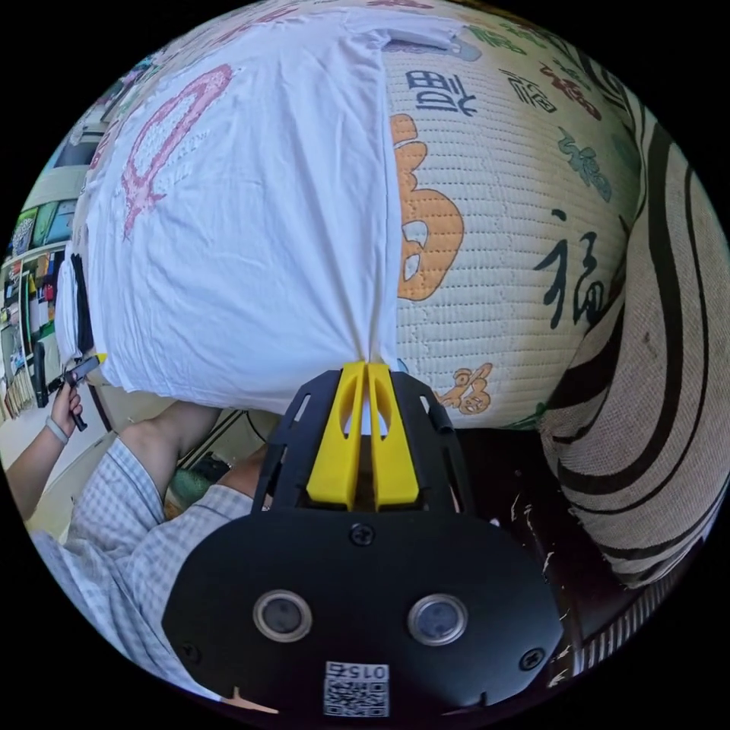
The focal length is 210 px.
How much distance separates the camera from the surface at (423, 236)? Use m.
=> 0.118
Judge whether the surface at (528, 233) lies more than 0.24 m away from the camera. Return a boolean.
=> false
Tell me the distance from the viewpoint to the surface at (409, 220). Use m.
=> 0.115
